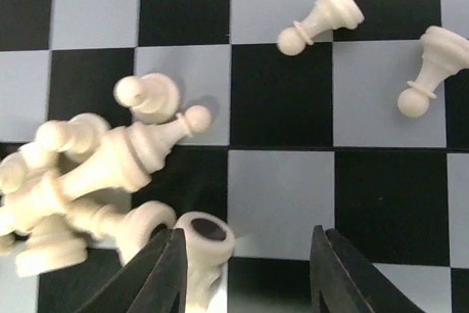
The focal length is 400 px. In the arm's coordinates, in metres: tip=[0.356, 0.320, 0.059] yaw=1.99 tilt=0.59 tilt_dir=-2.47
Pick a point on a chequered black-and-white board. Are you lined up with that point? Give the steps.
Chequered black-and-white board: pixel (453, 196)
Going straight down, the gripper lands at: (261, 235)
Error right in the picture: about 0.055 m
Error up in the picture: about 0.012 m
Picture right, in the arm's axes = (cos(yaw), sin(yaw)) = (cos(1.99), sin(1.99)) = (-0.407, 0.913)
Picture up, in the arm's axes = (-sin(yaw), cos(yaw)) = (-0.913, -0.407)
Move = error right * picture right + error up * picture up = 0.055 * (-0.407, 0.913) + 0.012 * (-0.913, -0.407) = (-0.033, 0.045) m
New position = tip + move = (0.356, 0.320) + (-0.033, 0.045) = (0.323, 0.365) m
Distance to move = sqrt((-0.033)^2 + 0.045^2) = 0.056 m
Lined up (within 0.02 m)? 0.056 >= 0.02, so no
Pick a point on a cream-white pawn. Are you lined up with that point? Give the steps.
Cream-white pawn: pixel (449, 53)
Going straight down, the gripper lands at: (261, 235)
Error right in the picture: about 0.052 m
Error up in the picture: about 0.049 m
Picture right, in the arm's axes = (cos(yaw), sin(yaw)) = (cos(1.99), sin(1.99)) = (-0.407, 0.913)
Picture up, in the arm's axes = (-sin(yaw), cos(yaw)) = (-0.913, -0.407)
Move = error right * picture right + error up * picture up = 0.052 * (-0.407, 0.913) + 0.049 * (-0.913, -0.407) = (-0.066, 0.028) m
New position = tip + move = (0.356, 0.320) + (-0.066, 0.028) = (0.290, 0.348) m
Distance to move = sqrt((-0.066)^2 + 0.028^2) = 0.072 m
Lined up (within 0.02 m)? 0.072 >= 0.02, so no
